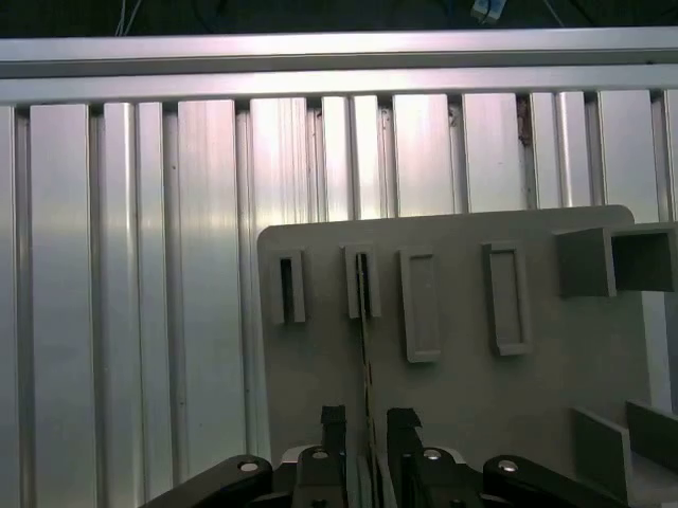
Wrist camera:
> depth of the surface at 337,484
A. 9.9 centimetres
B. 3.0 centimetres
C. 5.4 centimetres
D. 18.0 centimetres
A. 9.9 centimetres
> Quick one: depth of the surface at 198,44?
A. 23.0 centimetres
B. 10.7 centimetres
A. 23.0 centimetres
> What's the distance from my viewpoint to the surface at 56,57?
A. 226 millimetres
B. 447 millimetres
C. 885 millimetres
A. 226 millimetres
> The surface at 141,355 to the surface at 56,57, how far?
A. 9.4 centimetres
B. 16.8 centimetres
B. 16.8 centimetres
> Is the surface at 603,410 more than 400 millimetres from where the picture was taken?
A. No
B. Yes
A. No
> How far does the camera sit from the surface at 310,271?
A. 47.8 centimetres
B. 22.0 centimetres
B. 22.0 centimetres
